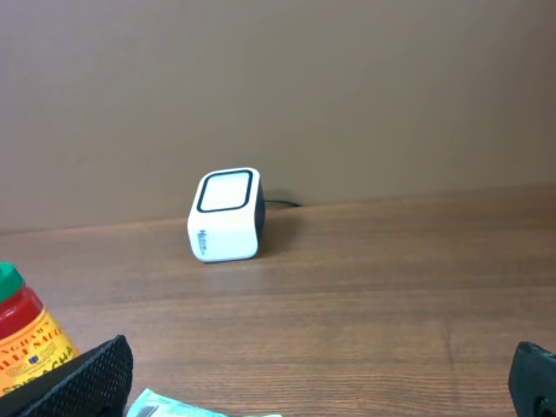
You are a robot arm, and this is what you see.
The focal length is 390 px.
(1) The bottle at (15, 343) sits on which side of the fingers, left or right?
Solution: Left.
(2) Along the approach axis only, how far from the fingertips to the bottle at (15, 343)?
Solution: ~0.108 m.
